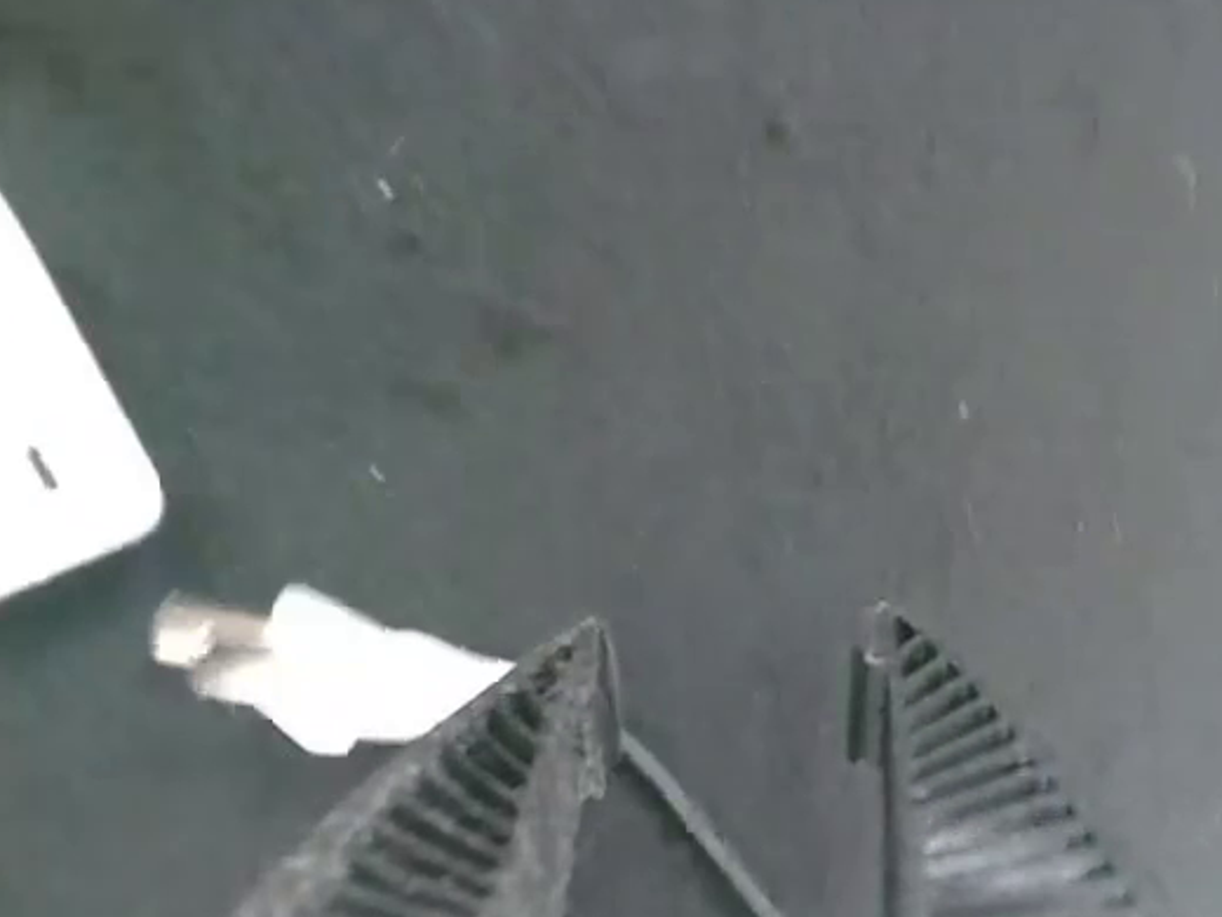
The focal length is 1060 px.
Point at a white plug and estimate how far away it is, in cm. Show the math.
Location: (327, 666)
Opposite edges: (295, 742), (345, 608)
Size in the image = sqrt((345 - 295)**2 + (742 - 608)**2) = 143 px
True size ~ 1.8 cm
Depth = focal length * true size / size in the image = 1060 * 1.8 / 143 = 13.3 cm
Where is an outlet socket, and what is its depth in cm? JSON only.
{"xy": [45, 462], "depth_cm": 10.7}
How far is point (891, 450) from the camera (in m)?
0.20
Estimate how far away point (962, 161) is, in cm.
21.0
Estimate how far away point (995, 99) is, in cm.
21.5
